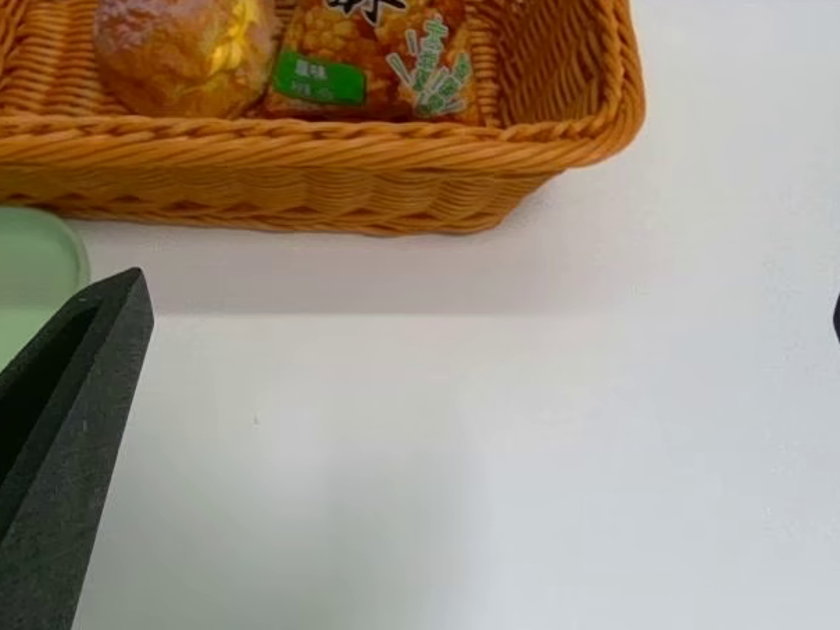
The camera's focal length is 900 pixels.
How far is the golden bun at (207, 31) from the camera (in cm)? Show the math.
True size ~ 7.3 cm
Edges: (95, 22), (278, 37)
Size in pixels = sqrt((278 - 95)**2 + (37 - 22)**2) = 184 px
Depth = focal length * true size / size in pixels = 900 * 7.3 / 184 = 35.7 cm
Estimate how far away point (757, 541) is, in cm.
32.5
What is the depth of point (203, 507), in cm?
31.8
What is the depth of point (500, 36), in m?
0.43
